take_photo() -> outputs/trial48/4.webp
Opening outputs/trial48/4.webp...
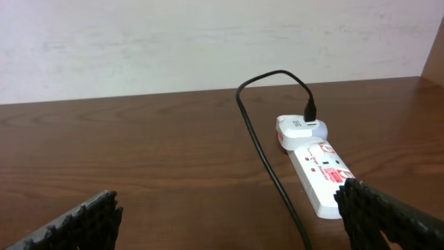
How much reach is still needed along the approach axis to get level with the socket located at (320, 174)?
17.1 cm more.
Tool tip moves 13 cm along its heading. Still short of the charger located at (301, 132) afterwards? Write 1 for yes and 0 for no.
1
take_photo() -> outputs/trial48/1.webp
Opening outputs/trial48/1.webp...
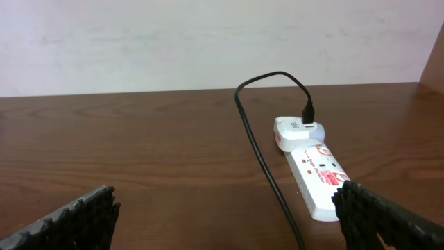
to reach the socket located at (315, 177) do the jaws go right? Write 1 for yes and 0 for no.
1
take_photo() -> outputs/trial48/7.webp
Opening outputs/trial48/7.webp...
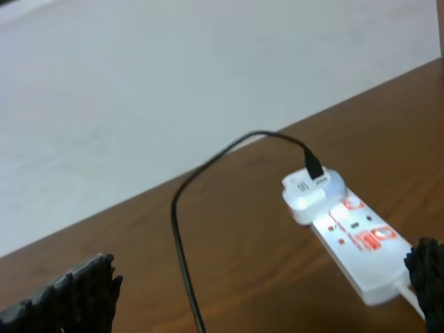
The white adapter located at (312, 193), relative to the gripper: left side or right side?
Easy: right.
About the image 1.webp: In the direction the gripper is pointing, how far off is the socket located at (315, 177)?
I'd say 17.1 cm.
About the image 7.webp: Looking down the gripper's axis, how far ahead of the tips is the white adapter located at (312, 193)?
About 21.5 cm along the axis.
